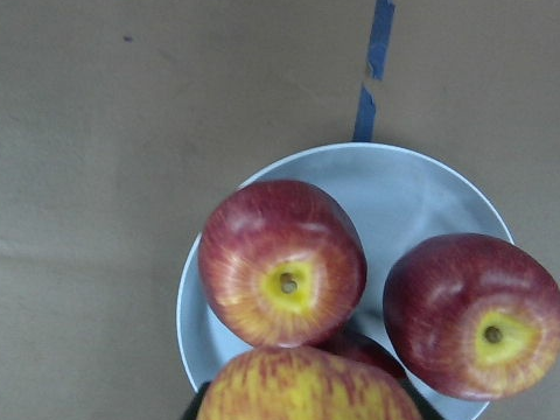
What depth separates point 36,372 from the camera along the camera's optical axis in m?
0.296

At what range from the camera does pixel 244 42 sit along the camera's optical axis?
27.4 cm

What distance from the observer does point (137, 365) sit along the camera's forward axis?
0.299 metres

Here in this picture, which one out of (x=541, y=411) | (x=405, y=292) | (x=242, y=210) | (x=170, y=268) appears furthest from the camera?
(x=541, y=411)

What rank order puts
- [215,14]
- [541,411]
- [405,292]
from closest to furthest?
[405,292] → [215,14] → [541,411]

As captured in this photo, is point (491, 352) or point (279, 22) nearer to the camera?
point (491, 352)

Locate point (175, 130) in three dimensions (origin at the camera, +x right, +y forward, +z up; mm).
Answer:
(-54, 279, 41)

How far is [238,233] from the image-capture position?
0.224 m

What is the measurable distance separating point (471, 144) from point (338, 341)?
0.126m

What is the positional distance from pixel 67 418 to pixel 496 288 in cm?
23.9

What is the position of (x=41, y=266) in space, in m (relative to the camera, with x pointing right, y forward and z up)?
(-0.128, 0.286, -0.030)

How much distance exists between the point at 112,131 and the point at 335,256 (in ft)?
0.442

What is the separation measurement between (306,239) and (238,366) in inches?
3.78

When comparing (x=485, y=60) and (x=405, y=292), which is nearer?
(x=405, y=292)

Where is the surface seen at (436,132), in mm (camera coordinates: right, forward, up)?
(83, 288, 41)

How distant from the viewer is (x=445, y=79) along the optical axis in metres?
0.284

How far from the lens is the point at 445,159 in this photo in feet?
0.955

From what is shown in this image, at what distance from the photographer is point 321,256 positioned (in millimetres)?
224

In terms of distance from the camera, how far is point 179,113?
0.912ft

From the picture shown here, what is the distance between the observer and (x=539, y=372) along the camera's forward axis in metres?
0.241

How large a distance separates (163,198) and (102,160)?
0.123ft

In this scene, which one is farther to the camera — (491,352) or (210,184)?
(210,184)

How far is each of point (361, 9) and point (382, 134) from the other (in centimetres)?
6.4
